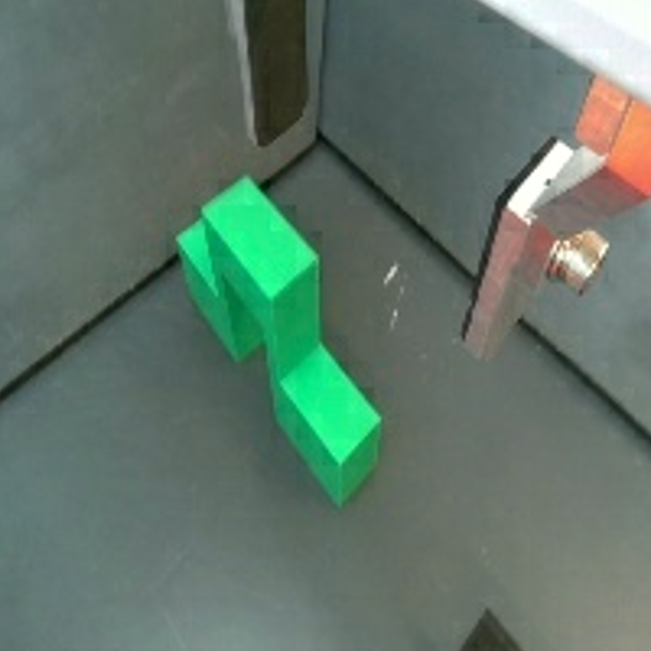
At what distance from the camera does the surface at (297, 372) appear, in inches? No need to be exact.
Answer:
11 inches
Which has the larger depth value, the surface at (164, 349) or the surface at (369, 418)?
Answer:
the surface at (164, 349)
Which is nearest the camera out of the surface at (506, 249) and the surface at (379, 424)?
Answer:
the surface at (506, 249)
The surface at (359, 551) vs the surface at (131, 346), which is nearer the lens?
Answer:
the surface at (359, 551)
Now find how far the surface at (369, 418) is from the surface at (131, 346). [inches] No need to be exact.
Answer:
7 inches
